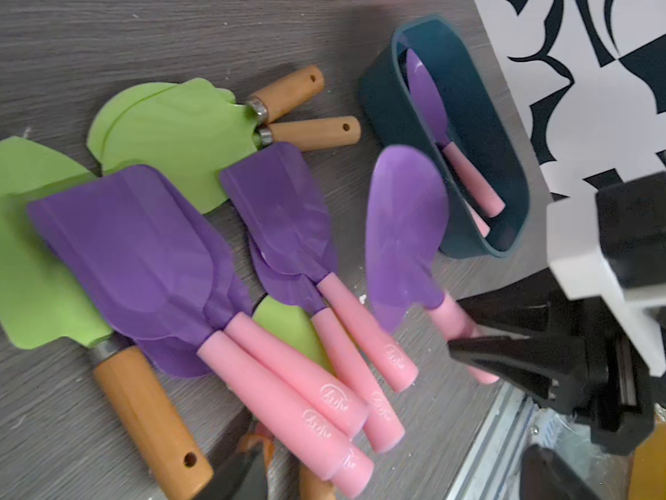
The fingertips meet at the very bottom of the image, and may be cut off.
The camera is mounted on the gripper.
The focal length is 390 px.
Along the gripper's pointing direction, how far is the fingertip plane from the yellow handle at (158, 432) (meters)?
Something like 0.073 m.
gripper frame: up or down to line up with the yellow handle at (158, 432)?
It's down in the gripper's frame.
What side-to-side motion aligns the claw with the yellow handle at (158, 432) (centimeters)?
Around 11.4 cm to the left.
